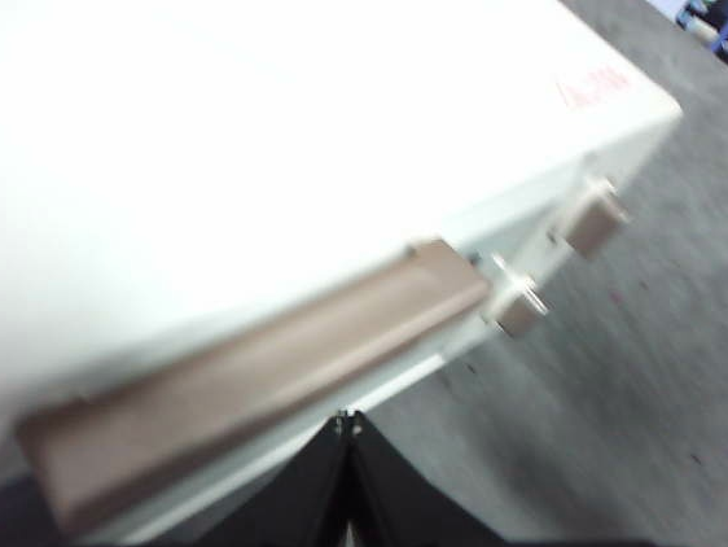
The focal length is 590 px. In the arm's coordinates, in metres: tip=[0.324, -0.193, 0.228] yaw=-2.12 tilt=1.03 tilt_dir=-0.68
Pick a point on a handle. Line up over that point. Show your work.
Handle: pixel (248, 376)
Where the gripper would land: (343, 471)
Offset right in the image ≈ -0.023 m
Offset up in the image ≈ 0.028 m
Image right, in the arm's axes = (cos(yaw), sin(yaw)) = (cos(-2.12), sin(-2.12)) = (-0.522, -0.853)
Image up, in the arm's axes = (-sin(yaw), cos(yaw)) = (0.853, -0.522)
Move = offset right * image right + offset up * image up = -0.023 * (-0.522, -0.853) + 0.028 * (0.853, -0.522) = (0.036, 0.005) m
Goal = tip + move = (0.324, -0.193) + (0.036, 0.005) = (0.360, -0.188) m
Distance to move = sqrt(0.036^2 + 0.005^2) = 0.036 m
Lined up to begin with (within 0.02 m)? 0.036 >= 0.02, so no
